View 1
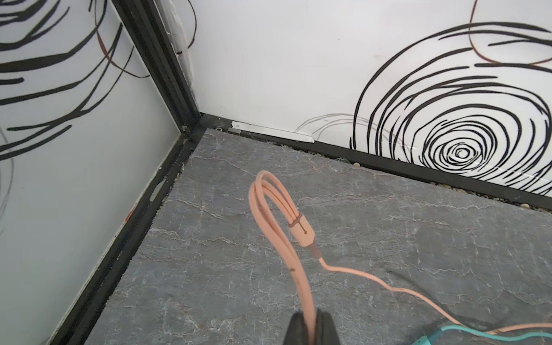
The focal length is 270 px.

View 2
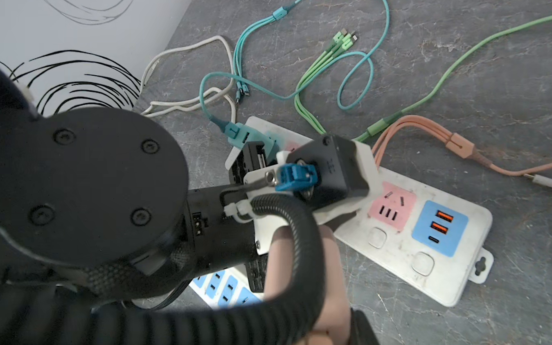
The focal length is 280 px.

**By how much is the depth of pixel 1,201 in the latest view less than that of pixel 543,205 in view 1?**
255 mm

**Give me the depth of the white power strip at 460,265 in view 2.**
approx. 198 mm

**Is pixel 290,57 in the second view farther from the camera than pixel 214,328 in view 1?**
yes

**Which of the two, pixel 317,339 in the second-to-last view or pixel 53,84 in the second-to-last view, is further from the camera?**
pixel 53,84 in the second-to-last view

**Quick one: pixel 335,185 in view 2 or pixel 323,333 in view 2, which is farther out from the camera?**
pixel 335,185 in view 2

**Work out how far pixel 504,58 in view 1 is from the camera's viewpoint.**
approx. 258 mm

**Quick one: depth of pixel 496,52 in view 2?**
approx. 255 mm

